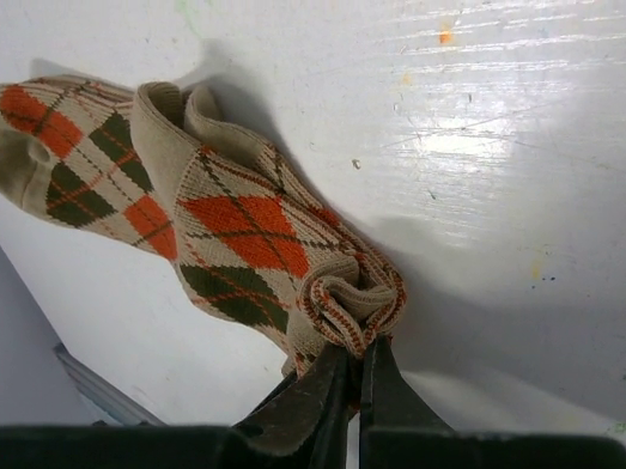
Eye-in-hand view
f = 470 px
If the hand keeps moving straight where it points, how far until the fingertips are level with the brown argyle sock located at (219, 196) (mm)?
39

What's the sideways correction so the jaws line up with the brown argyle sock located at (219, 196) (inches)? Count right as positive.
-1.8

